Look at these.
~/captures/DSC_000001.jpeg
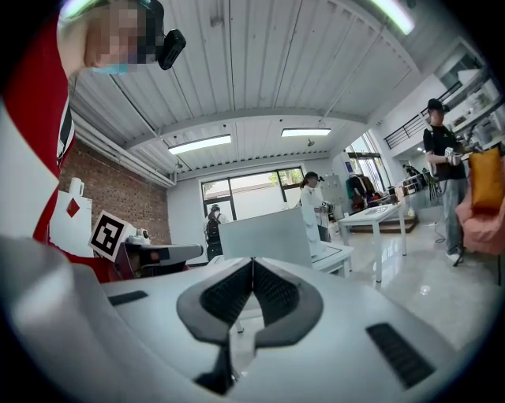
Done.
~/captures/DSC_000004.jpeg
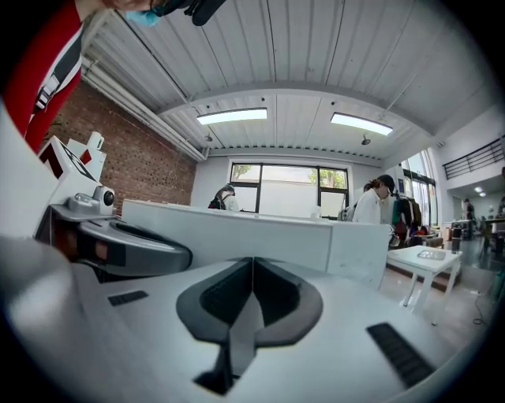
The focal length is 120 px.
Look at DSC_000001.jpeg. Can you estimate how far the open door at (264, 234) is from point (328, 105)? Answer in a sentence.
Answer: The straight-line distance between point (328, 105) and the open door at (264, 234) is 2.95 m.
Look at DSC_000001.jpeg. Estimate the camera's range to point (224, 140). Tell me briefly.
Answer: Point (224, 140) appears at a camera distance of 2.00 m.
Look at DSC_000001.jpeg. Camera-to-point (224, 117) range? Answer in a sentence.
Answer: From where the picture was taken, point (224, 117) is about 1.73 m away.
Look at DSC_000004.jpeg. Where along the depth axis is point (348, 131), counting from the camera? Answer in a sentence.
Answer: Seen from the camera, point (348, 131) lies at a depth of 1.94 m.
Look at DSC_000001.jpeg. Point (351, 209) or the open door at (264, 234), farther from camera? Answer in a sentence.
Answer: Between point (351, 209) and the open door at (264, 234), the greater distance from the camera belongs to point (351, 209).
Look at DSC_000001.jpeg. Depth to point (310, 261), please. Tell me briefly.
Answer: The depth of point (310, 261) is 0.29 m.
